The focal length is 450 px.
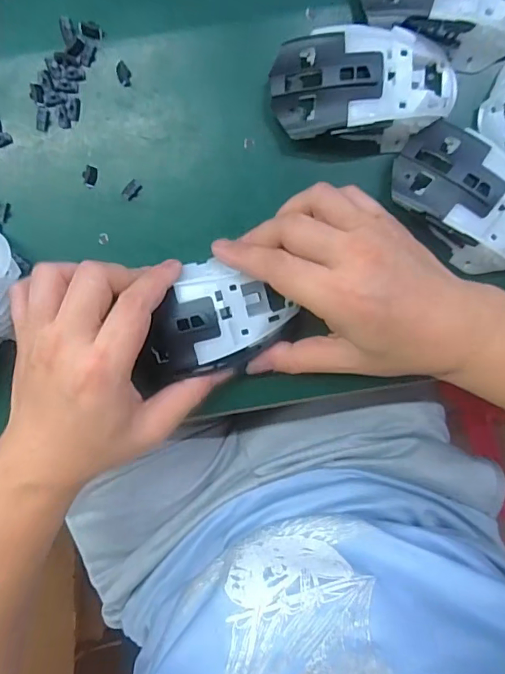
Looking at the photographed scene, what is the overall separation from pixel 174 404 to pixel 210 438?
166mm

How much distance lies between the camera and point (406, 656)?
25.3 cm

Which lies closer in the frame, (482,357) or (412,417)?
(482,357)

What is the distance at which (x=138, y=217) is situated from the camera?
0.983 feet

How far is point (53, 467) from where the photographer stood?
258mm

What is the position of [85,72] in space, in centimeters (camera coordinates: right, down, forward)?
(-10.5, -16.6, 28.5)

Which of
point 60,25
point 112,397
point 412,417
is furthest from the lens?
point 412,417

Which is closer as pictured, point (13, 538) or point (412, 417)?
point (13, 538)

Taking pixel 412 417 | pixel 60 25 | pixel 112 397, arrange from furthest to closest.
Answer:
1. pixel 412 417
2. pixel 60 25
3. pixel 112 397

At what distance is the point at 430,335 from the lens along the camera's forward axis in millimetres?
258

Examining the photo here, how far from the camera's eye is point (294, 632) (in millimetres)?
277

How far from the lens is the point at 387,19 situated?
276 mm

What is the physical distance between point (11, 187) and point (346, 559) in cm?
33.2

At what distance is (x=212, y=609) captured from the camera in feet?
0.962

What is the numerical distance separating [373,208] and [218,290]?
10.7 cm

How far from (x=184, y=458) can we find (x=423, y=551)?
0.219m

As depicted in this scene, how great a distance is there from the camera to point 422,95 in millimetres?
268

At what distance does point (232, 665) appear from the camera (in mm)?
273

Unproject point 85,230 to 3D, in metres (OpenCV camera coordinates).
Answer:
(-0.110, -0.070, 0.298)

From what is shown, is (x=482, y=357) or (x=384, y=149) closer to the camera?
(x=482, y=357)

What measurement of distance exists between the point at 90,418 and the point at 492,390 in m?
0.235

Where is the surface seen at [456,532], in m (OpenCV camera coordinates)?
(0.158, 0.151, 0.350)

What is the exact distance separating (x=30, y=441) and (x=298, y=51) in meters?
0.280
